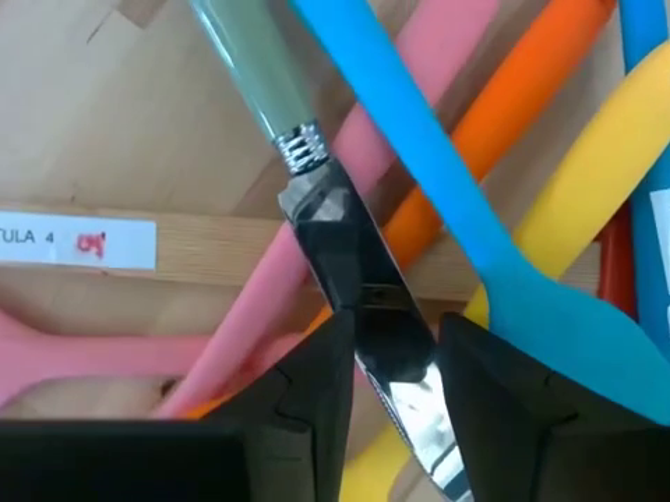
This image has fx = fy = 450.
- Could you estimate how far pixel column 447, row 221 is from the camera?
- about 97 mm
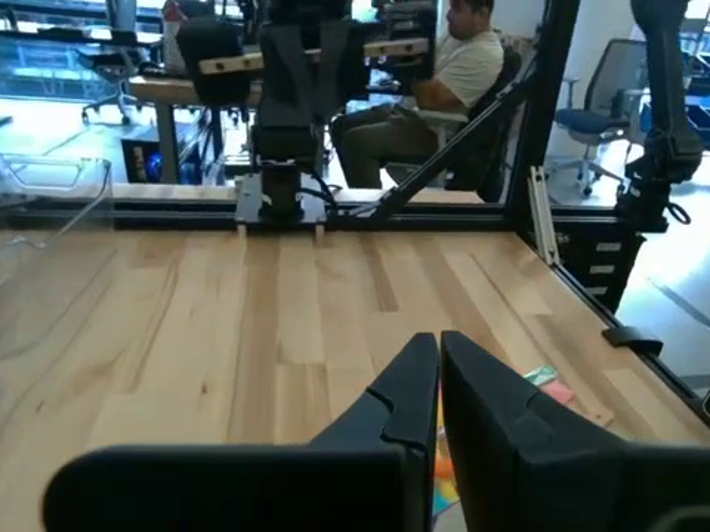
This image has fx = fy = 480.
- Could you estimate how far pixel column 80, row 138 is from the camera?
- about 3742 mm
